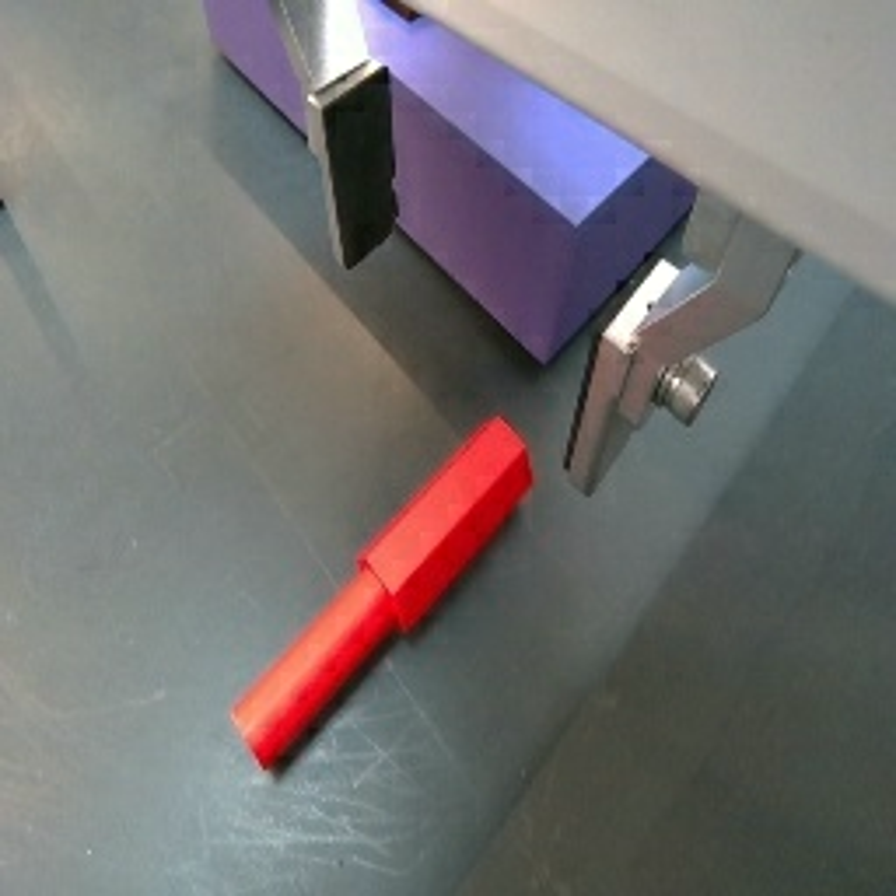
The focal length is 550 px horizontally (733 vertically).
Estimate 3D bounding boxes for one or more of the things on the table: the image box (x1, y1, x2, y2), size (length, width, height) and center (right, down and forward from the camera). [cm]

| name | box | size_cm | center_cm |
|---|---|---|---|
| red plastic peg | [231, 420, 532, 766] | [9.7, 1.9, 2.0] | [-1.5, 3.1, 15.8] |

